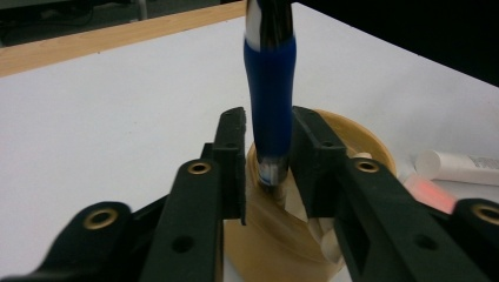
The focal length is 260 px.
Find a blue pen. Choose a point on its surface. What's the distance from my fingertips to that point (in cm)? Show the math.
Where the fingertips would meet: at (272, 155), depth: about 11.2 cm
Blue pen: at (268, 76), depth: about 5.8 cm
Ahead = object depth - fingertip depth = 5.8 - 11.2 = -5.4 cm
Right of the fingertips: about -0.6 cm
Down from the fingertips: about -2.1 cm
Straight-line distance = sqrt(ahead^2 + right^2 + down^2) = sqrt((-5.4)^2 + (-0.6)^2 + (-2.1)^2) = 5.8 cm
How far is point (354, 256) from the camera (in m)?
0.07
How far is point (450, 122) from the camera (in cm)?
29.4
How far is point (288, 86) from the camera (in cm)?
6.2
